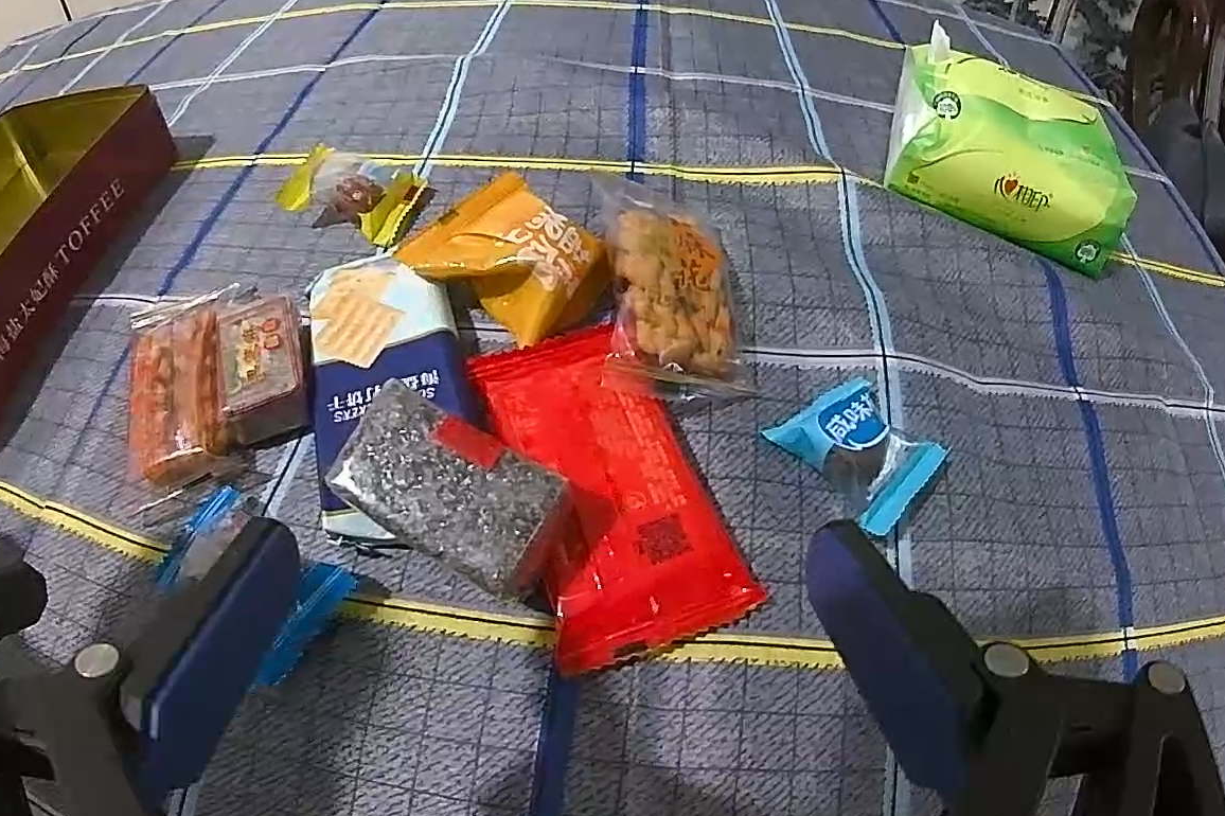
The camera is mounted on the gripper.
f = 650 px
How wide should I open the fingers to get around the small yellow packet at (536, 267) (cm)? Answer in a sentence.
A gripper closing on the small yellow packet at (536, 267) needs an opening of about 4.3 cm.

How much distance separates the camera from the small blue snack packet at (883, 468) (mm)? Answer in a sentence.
Looking through the camera, the small blue snack packet at (883, 468) is about 182 mm away.

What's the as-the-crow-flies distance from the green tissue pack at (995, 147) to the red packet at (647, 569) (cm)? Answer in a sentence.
Measured in 3D, the distance from the green tissue pack at (995, 147) to the red packet at (647, 569) is 25.1 cm.

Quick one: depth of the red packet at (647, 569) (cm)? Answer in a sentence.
Seen from the camera, the red packet at (647, 569) lies at a depth of 17.3 cm.

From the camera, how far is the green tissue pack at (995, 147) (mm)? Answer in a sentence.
The green tissue pack at (995, 147) has a depth from the camera of 247 mm.

